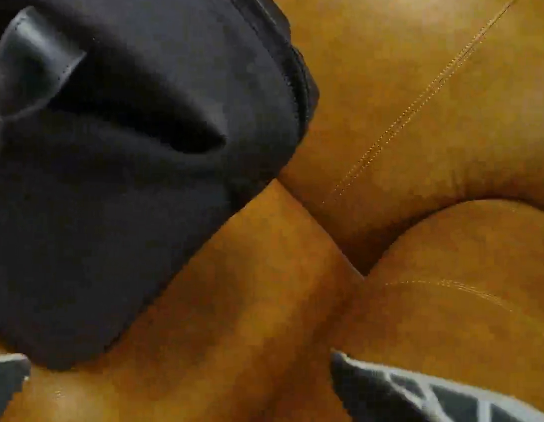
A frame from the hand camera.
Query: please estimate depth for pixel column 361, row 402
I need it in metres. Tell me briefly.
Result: The estimated depth of pixel column 361, row 402 from the camera is 0.103 m.
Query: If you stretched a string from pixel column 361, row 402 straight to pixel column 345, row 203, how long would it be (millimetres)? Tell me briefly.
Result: The distance separating pixel column 361, row 402 and pixel column 345, row 203 is roughly 643 mm.
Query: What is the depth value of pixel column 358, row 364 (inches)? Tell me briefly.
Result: Measured from the camera, pixel column 358, row 364 is 4.2 in away.
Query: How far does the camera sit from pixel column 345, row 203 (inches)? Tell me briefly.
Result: Pixel column 345, row 203 has a depth from the camera of 29.1 in.
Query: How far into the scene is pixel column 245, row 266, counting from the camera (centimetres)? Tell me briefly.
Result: The estimated depth of pixel column 245, row 266 from the camera is 52.3 cm.
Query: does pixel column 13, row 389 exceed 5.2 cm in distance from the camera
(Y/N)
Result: Y
